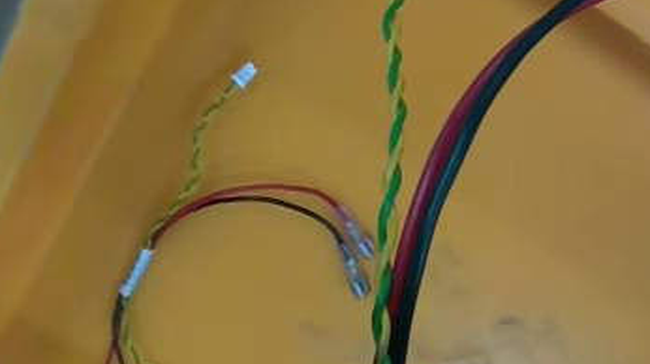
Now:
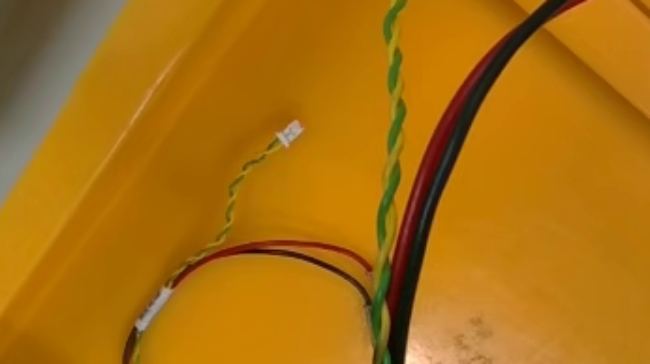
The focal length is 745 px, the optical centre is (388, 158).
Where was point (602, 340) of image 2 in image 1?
[574, 257]
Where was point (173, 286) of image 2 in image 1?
[152, 245]
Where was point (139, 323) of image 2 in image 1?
[124, 289]
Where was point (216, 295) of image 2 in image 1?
[195, 251]
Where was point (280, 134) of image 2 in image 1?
[235, 76]
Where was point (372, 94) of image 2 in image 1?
[319, 28]
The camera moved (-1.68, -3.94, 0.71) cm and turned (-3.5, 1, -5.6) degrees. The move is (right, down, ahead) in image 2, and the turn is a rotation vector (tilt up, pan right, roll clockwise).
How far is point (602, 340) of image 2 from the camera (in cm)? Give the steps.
In image 1: (574, 257)
Lens distortion: small
Without the rotation = (574, 257) rotated by (3.5, -1, 5.6) degrees = (551, 228)
Shift in y = 228 - 340 = -112 px
Pixels from centre = 228 - 158 = 70 px
Depth = (focal length · move down - pixels from centre · move ahead) / shift = (745 · (-3.94) - 70 · 0.71) / (-112) = (-2935.3 - 49.7) / (-112) = -2985 / (-112) = 26.7 cm
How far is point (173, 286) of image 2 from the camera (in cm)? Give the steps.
In image 1: (152, 245)
Lens distortion: small
Without the rotation = (152, 245) rotated by (3.5, -1, 5.6) degrees = (134, 176)
Shift in y = 176 - 286 = -110 px
Pixels from centre = 176 - 158 = 18 px
Depth = (focal length · move down - pixels from centre · move ahead) / shift = (745 · (-3.94) - 18 · 0.71) / (-110) = (-2935.3 - 12.78) / (-110) = -2948.08 / (-110) = 26.8 cm
